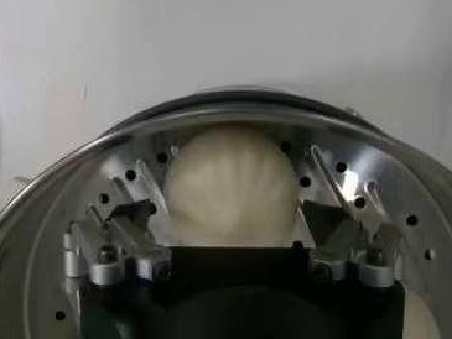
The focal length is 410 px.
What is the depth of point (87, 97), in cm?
40.0
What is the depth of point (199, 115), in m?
0.175
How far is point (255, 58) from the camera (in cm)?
38.9
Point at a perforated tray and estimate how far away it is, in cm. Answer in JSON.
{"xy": [426, 254], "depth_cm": 25.0}
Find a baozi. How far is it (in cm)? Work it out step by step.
Location: (229, 184)
Opposite edges: (164, 186), (299, 186)
Apparent span = 299 - 164 = 135 px
Real span ≈ 7.2 cm
Distance = focal length * real span / apparent span = 410 * 7.2 / 135 = 21.9 cm
